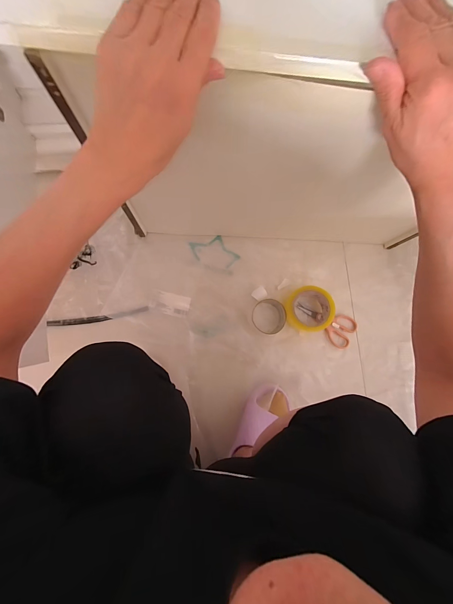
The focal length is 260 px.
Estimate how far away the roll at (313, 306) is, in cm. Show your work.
Edges: (284, 308), (335, 308)
True size ≈ 11.5 cm
Size in pixels = 335 - 284 = 51 px
Distance from the camera = focal length * true size / size in pixels = 260 * 11.5 / 51 = 58.6 cm
